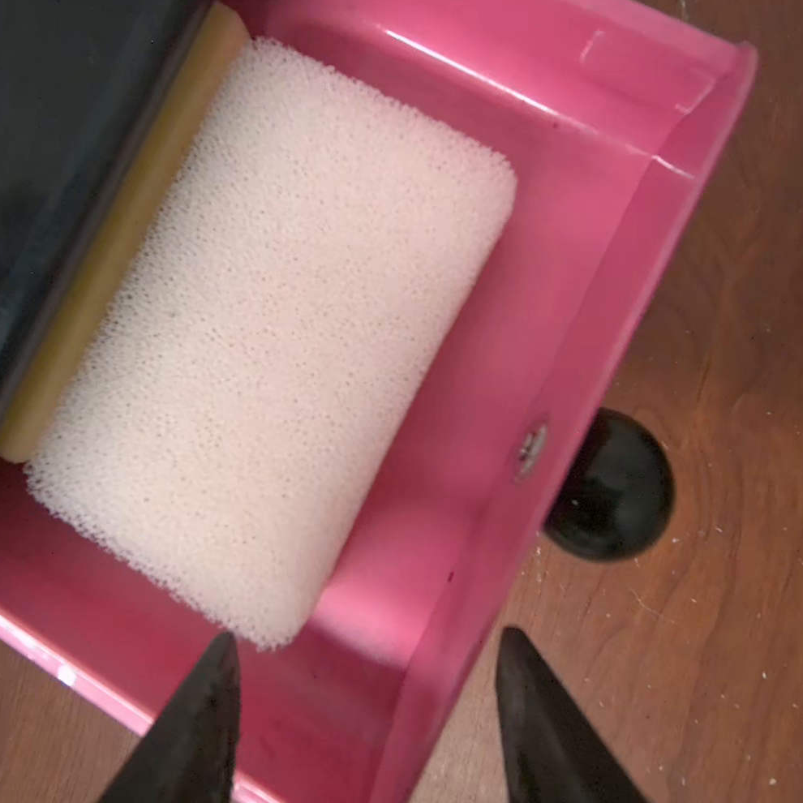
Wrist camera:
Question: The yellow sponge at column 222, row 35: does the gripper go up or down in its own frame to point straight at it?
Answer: Up

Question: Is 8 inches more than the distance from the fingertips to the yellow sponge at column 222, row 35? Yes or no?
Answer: Yes

